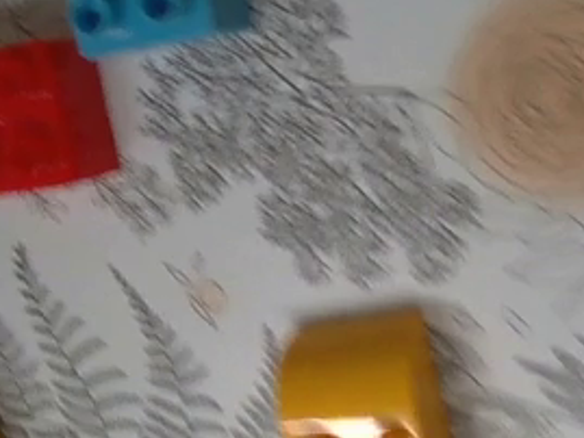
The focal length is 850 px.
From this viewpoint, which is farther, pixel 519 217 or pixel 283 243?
pixel 283 243

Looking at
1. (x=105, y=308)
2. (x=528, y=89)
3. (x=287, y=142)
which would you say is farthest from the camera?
(x=105, y=308)

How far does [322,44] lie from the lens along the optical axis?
17.9cm

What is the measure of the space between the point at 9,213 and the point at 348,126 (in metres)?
0.096

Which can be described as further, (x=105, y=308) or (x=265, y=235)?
(x=105, y=308)

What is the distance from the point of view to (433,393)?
179 mm

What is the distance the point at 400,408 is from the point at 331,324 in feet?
0.099

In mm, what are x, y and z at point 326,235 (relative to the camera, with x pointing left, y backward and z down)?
(-8, -188, 4)

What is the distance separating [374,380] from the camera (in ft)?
0.568

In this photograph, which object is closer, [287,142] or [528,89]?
[528,89]

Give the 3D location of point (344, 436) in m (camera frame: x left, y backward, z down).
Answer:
(-0.011, -0.175, 0.046)

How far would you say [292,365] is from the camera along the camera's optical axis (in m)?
0.186

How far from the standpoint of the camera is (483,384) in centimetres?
18.1

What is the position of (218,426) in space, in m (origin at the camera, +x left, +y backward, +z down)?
(0.019, -0.211, 0.053)

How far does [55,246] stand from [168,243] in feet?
0.111

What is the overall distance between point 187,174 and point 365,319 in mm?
53

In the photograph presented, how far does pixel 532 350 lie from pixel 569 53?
60 millimetres

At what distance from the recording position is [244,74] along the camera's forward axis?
0.615ft

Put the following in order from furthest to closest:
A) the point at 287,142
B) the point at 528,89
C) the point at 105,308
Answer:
the point at 105,308 > the point at 287,142 > the point at 528,89

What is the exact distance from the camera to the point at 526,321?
0.174 m

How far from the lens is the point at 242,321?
0.202 metres

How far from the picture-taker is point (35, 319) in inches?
8.95
